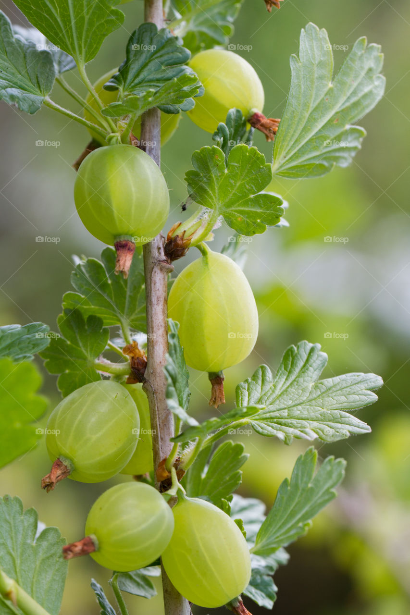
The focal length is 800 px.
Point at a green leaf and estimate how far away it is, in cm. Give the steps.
Location: (326, 105)
Edges: (297, 177), (360, 38)
Apparent span = √((360 − 297)² + (177 − 38)²) = 153 px
Actual span ≈ 2.6 cm
Depth = focal length × actual span ÷ apparent span = 800 × 2.6 ÷ 153 = 13.6 cm
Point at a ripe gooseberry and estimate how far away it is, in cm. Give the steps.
Location: (214, 313)
Edges: (207, 248), (222, 401)
Apparent span = √((222 − 207)² + (401 − 248)²) = 154 px
Actual span ≈ 2.5 cm
Depth = focal length × actual span ÷ apparent span = 800 × 2.5 ÷ 154 = 13.0 cm
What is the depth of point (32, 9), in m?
0.125
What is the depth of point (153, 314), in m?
0.131
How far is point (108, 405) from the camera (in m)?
0.126
